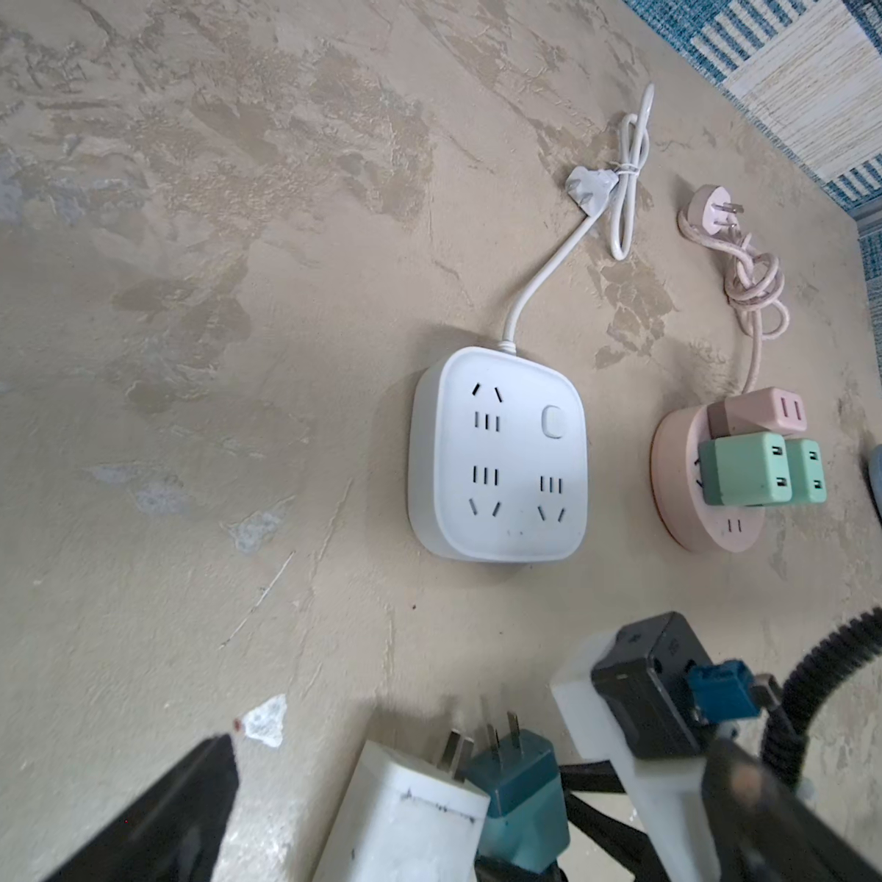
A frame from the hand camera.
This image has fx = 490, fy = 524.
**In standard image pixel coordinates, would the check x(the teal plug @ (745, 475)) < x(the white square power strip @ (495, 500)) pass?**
No.

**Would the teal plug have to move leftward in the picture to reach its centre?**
Yes.

